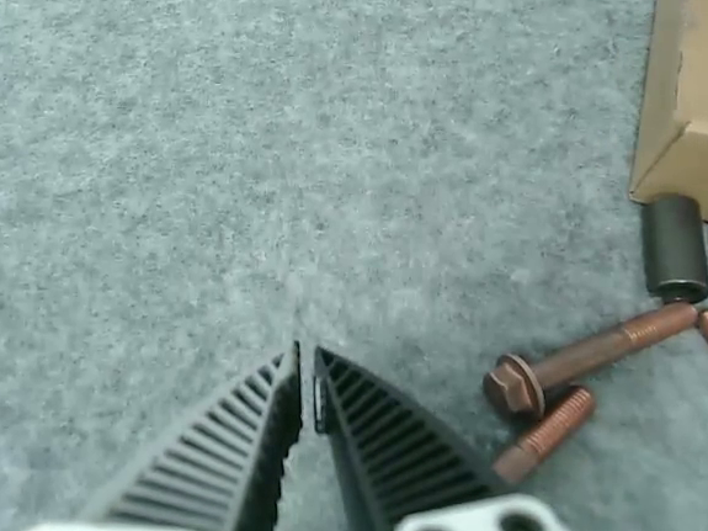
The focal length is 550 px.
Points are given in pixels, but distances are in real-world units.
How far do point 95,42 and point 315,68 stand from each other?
93mm

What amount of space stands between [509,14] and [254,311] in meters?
0.165

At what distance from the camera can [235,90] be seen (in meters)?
0.217

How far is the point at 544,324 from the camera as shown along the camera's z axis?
170 mm

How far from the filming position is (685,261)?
0.543ft

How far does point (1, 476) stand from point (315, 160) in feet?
0.446

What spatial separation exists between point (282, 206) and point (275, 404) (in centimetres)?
10.1

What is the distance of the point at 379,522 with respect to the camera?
0.079m

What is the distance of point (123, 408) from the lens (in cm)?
16.3

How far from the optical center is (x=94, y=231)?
19.0 centimetres

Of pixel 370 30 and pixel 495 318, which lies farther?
pixel 370 30

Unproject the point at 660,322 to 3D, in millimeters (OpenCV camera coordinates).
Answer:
(89, 16, 161)

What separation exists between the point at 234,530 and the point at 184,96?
7.08 inches

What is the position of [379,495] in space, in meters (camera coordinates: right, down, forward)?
(0.004, 0.035, 0.084)

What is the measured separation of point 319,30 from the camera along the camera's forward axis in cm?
23.1

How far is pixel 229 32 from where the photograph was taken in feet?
0.760

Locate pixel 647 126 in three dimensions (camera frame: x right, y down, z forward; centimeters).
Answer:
(10.2, -4.8, 19.3)

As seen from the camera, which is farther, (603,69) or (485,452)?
(603,69)

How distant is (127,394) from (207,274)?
43 mm

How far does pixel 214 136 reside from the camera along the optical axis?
20.7 cm
